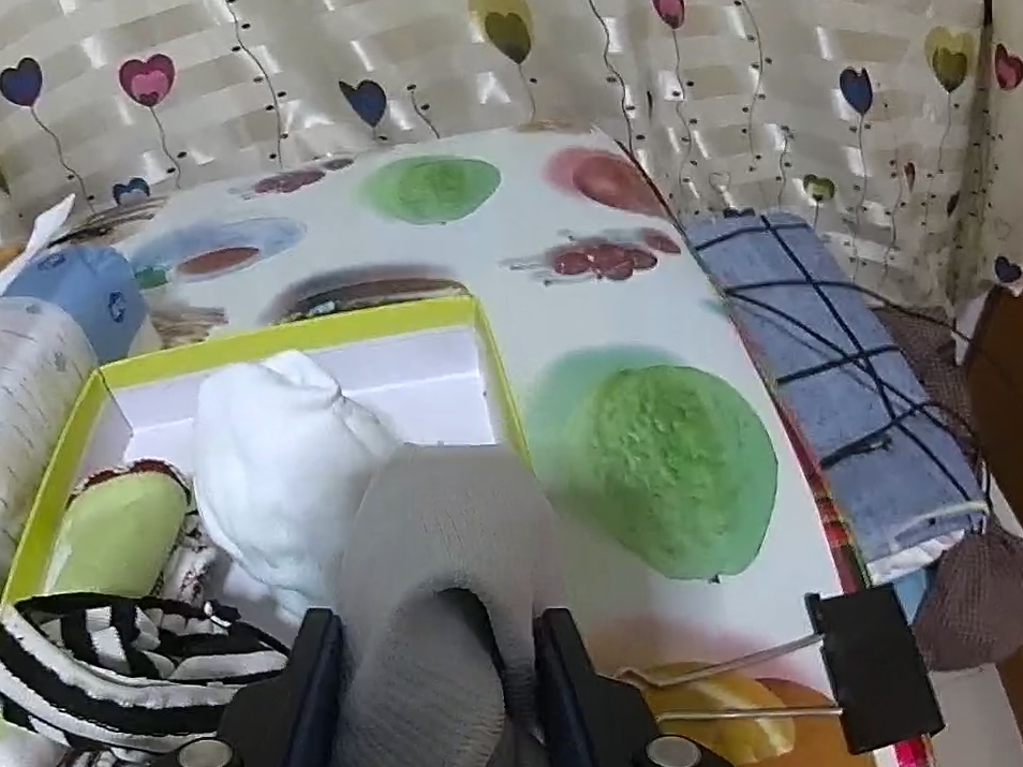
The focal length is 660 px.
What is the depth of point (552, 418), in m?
0.230
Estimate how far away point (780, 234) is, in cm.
55.9
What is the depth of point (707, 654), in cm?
16.2
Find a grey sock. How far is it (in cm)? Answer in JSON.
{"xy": [449, 569], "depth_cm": 10.3}
